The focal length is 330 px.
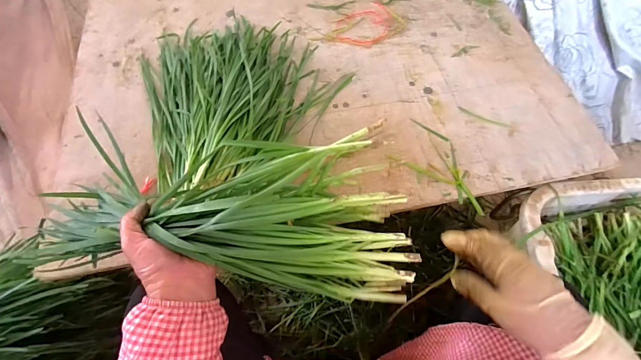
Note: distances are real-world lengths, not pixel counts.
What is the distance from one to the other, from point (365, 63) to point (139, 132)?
1.439 ft

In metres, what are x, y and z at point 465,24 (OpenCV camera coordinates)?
(0.304, -0.326, 0.686)

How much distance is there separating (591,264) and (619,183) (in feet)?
0.459

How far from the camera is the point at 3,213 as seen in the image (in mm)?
933

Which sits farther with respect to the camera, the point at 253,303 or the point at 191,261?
the point at 253,303

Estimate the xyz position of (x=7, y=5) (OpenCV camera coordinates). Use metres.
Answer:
(-1.035, -0.580, 1.085)

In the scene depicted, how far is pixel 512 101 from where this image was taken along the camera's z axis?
1.942 ft

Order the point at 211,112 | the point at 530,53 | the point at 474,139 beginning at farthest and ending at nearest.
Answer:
the point at 530,53, the point at 474,139, the point at 211,112

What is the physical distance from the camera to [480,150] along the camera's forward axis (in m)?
0.551

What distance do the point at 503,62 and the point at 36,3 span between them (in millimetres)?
1538

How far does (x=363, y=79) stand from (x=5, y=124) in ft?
3.635

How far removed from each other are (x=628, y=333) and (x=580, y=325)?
38.6cm

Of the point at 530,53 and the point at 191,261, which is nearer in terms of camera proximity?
the point at 191,261

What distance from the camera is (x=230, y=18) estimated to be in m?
0.719

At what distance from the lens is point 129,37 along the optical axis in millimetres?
689

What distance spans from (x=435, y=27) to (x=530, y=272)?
56.5 centimetres

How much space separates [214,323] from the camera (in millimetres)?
299

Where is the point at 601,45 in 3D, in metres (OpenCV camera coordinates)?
(0.717, -0.344, 0.838)

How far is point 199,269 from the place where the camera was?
1.026 ft

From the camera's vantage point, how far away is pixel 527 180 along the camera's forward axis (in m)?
0.520

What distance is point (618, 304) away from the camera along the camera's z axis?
0.520 meters

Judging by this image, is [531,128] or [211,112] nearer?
[211,112]

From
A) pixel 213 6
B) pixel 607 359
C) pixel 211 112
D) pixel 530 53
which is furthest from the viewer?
pixel 213 6
